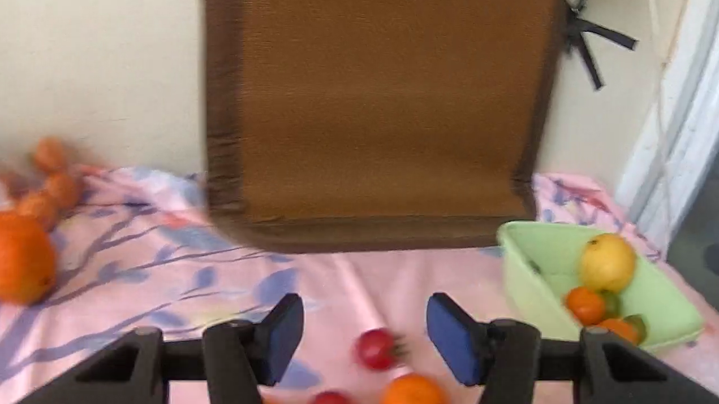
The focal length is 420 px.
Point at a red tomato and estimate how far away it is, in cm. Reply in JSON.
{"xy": [375, 347], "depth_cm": 25.0}
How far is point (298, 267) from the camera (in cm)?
34.2
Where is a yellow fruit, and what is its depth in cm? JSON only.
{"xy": [608, 261], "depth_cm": 35.5}
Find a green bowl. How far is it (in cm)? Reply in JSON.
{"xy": [667, 292], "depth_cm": 33.2}
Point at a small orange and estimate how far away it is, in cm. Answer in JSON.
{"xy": [413, 396], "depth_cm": 21.5}
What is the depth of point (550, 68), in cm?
44.5
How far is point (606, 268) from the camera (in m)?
0.35
